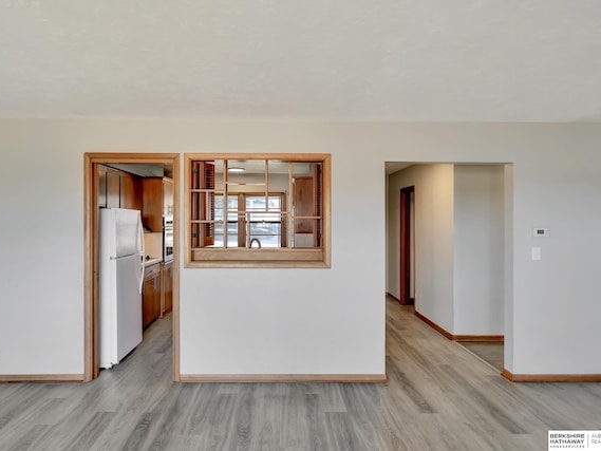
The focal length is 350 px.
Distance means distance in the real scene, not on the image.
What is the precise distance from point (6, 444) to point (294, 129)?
3.11 meters

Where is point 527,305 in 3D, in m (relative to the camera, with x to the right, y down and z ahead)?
(2.06, 0.73, 3.27)

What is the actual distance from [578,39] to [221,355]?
3260 millimetres

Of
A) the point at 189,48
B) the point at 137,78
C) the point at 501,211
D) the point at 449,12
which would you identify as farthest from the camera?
the point at 501,211

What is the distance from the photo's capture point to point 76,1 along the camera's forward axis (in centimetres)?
143

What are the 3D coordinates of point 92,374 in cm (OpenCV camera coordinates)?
(-190, 136, 313)

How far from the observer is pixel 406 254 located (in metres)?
6.33

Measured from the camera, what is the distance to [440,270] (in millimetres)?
4710

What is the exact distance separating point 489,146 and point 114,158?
341 centimetres

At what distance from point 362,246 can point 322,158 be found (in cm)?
88

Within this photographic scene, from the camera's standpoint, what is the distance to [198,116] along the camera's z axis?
3.03m

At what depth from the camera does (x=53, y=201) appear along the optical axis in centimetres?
307

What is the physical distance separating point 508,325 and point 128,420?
3.33m

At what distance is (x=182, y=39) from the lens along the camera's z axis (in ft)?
5.71

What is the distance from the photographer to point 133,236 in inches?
149

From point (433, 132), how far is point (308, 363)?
2375 millimetres

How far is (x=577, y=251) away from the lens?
10.8 ft

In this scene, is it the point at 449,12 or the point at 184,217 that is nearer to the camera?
the point at 449,12

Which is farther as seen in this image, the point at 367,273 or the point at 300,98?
the point at 367,273

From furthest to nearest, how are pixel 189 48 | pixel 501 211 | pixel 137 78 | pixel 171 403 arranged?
pixel 501 211 → pixel 171 403 → pixel 137 78 → pixel 189 48

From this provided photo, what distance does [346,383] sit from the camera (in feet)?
10.3

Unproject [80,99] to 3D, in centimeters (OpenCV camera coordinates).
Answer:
(-165, -94, 258)

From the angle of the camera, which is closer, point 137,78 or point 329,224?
point 137,78
